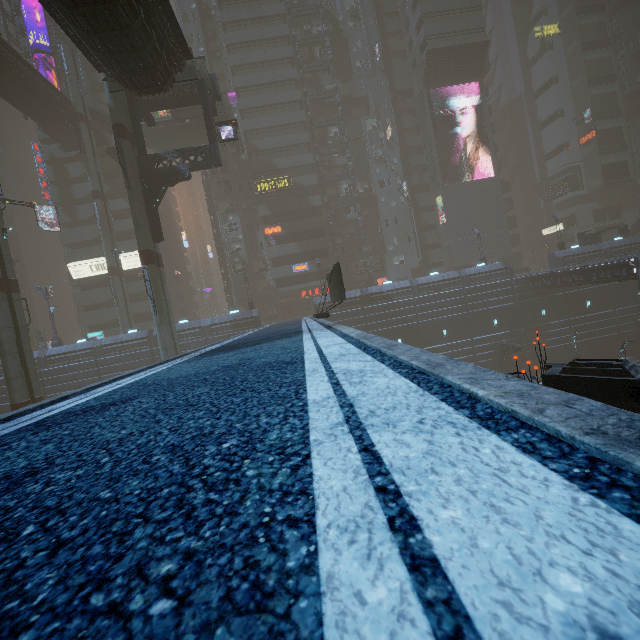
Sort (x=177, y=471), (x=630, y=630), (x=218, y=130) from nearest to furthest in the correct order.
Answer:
(x=630, y=630) → (x=177, y=471) → (x=218, y=130)

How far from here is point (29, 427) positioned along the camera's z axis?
117 inches

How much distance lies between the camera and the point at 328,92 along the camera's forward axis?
46.7 m

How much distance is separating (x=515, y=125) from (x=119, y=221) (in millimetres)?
78632

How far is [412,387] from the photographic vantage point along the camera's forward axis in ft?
6.63

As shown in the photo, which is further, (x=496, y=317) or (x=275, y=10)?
(x=275, y=10)

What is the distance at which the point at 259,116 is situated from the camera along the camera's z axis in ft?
148

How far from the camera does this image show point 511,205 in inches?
2042

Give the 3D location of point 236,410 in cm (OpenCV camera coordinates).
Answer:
(-57, 61, 217)

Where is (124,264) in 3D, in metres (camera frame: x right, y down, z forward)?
(-27.95, -7.93, 45.75)

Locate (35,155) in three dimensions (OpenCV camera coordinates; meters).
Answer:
(-38.51, -22.27, 43.31)

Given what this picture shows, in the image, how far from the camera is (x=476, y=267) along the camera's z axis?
126 ft

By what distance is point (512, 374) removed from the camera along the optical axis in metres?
9.85

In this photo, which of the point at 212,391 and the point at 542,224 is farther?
the point at 542,224

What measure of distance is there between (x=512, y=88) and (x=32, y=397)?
3647 inches

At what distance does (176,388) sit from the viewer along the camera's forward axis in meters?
3.58

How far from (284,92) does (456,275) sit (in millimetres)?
34797

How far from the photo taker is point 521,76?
64125 mm

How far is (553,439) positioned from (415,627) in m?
0.83

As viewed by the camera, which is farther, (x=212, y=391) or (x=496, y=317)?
(x=496, y=317)

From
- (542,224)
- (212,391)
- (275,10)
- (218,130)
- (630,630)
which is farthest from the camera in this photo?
(542,224)

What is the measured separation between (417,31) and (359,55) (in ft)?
28.4

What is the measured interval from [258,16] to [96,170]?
3104 centimetres
